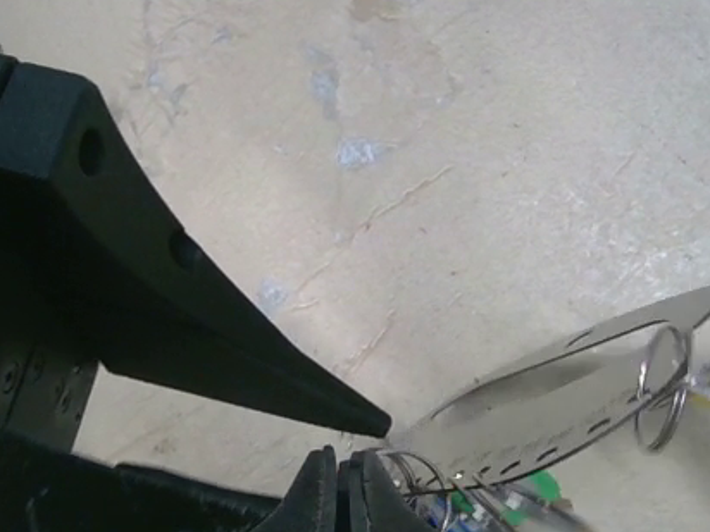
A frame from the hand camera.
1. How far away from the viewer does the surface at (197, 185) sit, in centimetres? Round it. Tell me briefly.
About 35 centimeters from the camera.
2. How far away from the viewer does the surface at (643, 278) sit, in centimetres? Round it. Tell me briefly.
Maybe 23 centimeters.
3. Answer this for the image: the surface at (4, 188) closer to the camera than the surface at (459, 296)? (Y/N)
Y
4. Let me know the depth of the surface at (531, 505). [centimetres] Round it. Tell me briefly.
About 23 centimeters from the camera.
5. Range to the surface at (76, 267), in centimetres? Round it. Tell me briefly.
That's 13 centimeters.
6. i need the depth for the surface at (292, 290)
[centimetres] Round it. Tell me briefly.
Roughly 31 centimeters from the viewpoint.
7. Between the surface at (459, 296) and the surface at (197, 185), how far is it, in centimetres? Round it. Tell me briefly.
The distance is about 15 centimeters.
